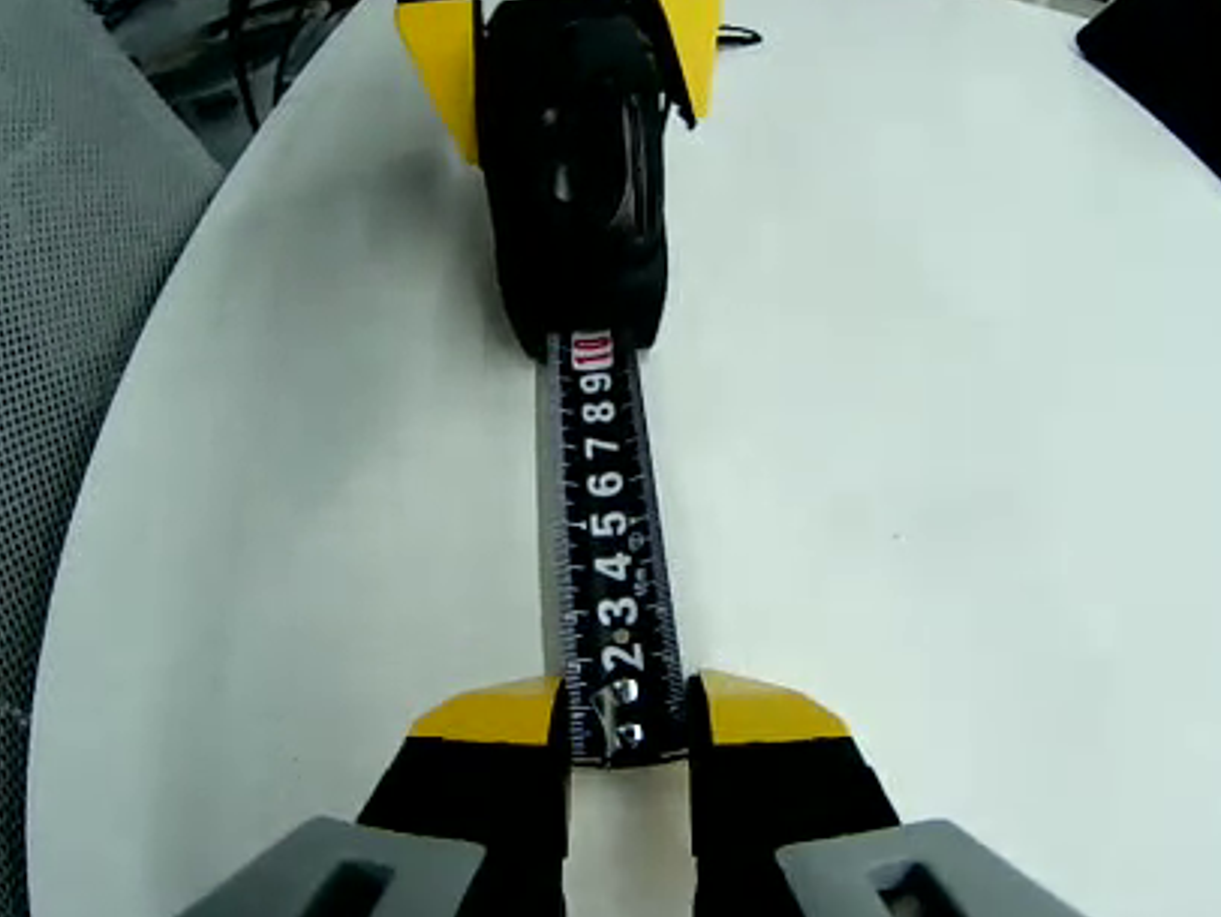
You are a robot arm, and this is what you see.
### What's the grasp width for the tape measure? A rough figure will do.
Around 23 mm, I'd say.

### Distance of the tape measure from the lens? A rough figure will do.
I'd estimate 110 mm.

